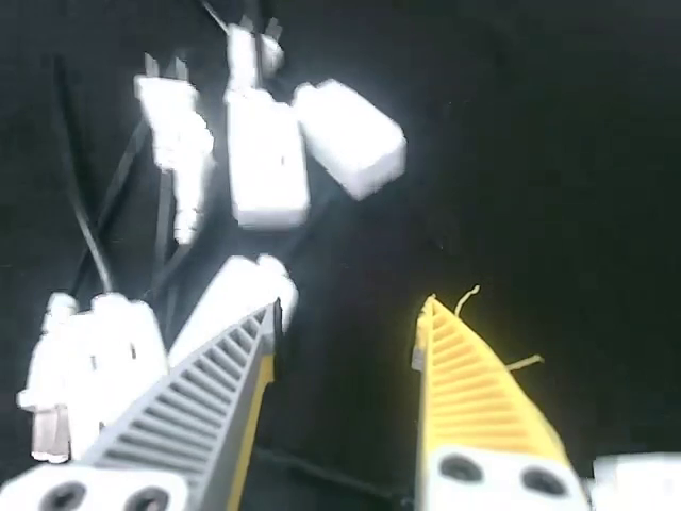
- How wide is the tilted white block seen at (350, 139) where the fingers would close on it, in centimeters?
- 3.7 centimeters
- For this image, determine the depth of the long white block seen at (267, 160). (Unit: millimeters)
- 207 millimeters
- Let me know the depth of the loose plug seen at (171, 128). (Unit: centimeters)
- 21.3 centimeters
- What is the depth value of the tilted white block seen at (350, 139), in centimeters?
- 21.3 centimeters
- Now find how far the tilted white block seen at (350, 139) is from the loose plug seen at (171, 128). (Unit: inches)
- 3.1 inches
